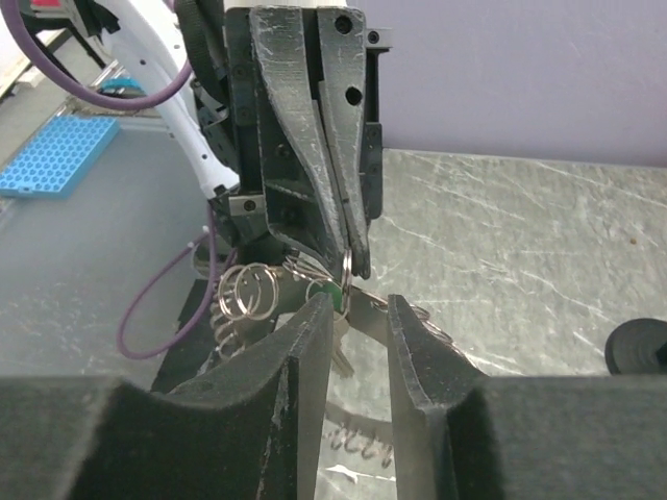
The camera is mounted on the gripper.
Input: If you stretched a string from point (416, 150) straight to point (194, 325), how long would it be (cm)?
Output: 44.5
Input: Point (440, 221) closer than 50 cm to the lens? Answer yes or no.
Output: no
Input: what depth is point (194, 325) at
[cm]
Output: 59.1
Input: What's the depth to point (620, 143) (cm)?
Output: 69.9
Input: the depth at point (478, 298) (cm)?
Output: 56.8
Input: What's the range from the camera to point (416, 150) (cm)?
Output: 75.9
